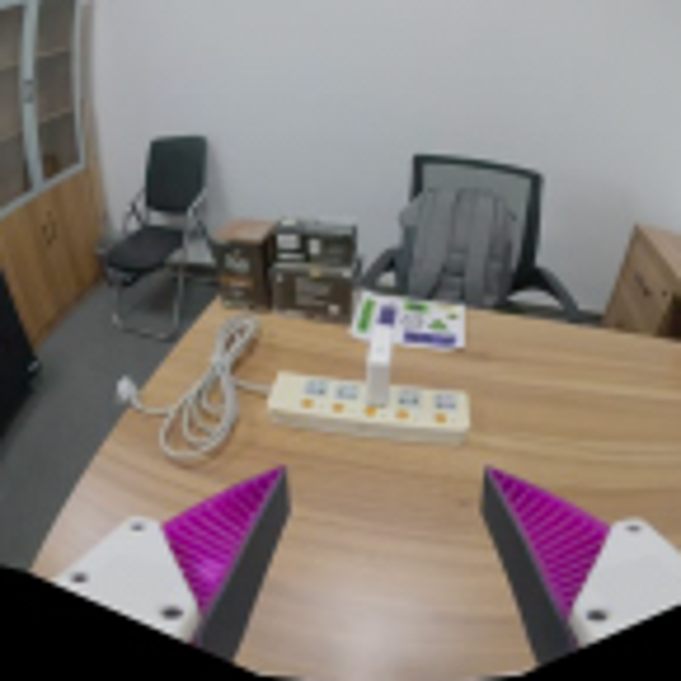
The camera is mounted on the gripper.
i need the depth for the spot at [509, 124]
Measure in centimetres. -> 139.6 centimetres from the camera.
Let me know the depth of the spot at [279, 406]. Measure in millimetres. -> Looks like 529 millimetres.
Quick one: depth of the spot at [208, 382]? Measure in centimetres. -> Somewhere near 56.8 centimetres.
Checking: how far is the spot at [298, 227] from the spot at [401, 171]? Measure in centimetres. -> roughly 118.5 centimetres
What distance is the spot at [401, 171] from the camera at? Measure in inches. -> It's about 64.7 inches away.
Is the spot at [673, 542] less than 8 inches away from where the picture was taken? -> no
